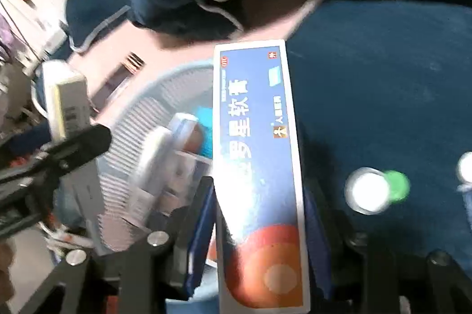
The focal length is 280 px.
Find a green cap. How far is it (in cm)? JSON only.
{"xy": [397, 185], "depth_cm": 22.5}
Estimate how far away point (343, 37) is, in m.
0.35
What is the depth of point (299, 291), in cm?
10.2
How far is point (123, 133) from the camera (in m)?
0.32
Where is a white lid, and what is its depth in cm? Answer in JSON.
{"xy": [367, 192], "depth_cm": 23.5}
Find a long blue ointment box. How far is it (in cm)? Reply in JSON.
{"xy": [259, 176], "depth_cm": 11.9}
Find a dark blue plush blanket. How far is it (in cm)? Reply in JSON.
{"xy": [462, 86], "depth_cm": 24.9}
